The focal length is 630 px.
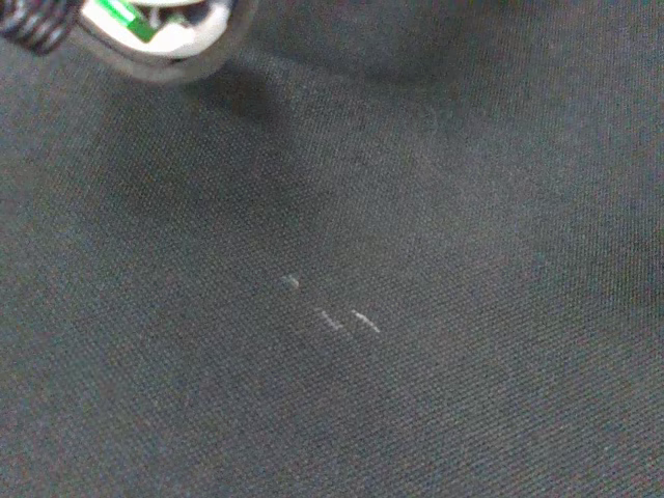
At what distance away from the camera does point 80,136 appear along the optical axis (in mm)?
121

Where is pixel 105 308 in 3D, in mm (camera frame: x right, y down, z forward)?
(-39, 10, 108)

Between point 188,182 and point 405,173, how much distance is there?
1.66 inches

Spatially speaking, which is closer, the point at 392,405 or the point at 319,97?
the point at 392,405

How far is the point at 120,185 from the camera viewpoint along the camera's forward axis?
11.8 centimetres

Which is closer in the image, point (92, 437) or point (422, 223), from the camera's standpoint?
point (92, 437)

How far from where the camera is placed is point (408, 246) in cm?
12.0

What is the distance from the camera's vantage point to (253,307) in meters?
0.111

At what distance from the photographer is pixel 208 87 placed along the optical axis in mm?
128

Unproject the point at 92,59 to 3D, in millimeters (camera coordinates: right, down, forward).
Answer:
(-48, -38, 127)

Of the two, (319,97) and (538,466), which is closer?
(538,466)

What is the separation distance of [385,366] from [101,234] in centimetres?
5.5

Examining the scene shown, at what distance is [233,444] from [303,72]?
0.249 ft

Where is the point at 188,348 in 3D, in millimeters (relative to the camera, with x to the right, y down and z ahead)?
(-25, 17, 107)

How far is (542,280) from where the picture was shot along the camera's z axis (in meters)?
0.119

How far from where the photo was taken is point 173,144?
0.122 m

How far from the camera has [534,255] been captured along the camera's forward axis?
0.121 m

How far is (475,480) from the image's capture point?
4.07 inches

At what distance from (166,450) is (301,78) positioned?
0.077 m

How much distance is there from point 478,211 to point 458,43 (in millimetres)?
42

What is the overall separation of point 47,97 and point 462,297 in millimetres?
88
